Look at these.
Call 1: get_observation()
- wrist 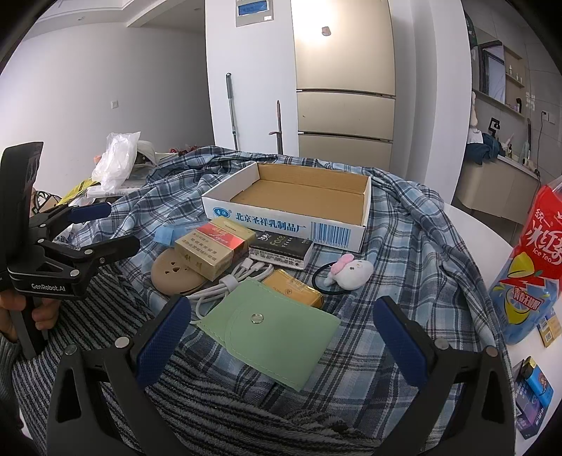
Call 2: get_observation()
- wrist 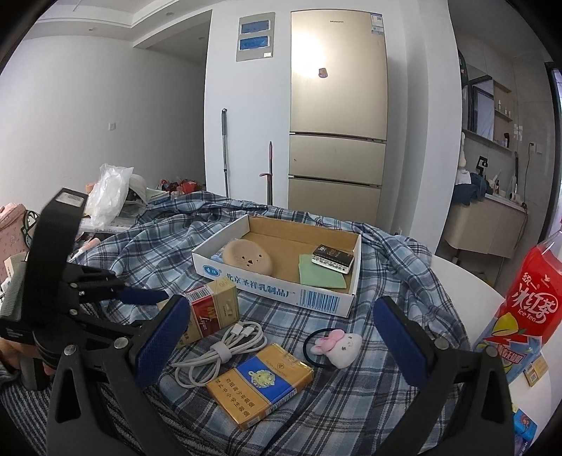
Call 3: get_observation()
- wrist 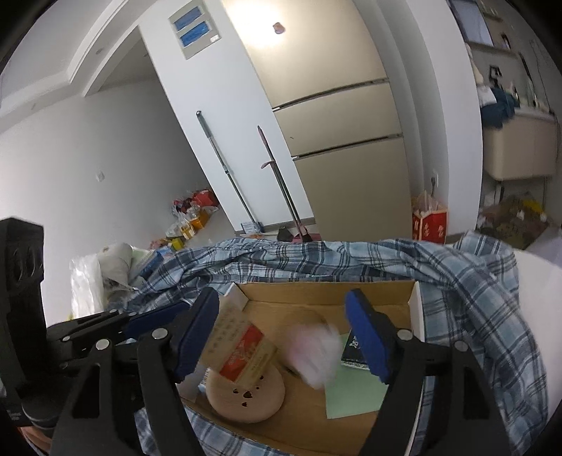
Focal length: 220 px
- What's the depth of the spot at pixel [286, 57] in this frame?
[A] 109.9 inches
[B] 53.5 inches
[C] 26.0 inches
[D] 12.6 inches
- C
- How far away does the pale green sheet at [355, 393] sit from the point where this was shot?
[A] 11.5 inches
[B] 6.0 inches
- B
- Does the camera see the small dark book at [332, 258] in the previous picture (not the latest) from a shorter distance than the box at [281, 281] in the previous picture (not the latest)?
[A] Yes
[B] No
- B
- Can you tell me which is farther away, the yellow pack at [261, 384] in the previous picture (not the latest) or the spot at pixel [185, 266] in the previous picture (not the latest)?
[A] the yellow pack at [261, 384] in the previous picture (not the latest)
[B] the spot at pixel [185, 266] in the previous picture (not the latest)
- B
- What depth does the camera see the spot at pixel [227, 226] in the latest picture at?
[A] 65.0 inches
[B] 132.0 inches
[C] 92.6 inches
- C
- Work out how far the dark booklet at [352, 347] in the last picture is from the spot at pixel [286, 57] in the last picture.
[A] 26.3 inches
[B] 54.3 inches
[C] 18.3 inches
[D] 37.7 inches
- D
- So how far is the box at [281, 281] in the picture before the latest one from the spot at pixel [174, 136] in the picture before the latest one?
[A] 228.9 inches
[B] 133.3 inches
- B
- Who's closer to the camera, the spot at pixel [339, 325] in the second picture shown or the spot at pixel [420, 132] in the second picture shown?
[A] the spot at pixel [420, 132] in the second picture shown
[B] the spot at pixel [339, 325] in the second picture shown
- B
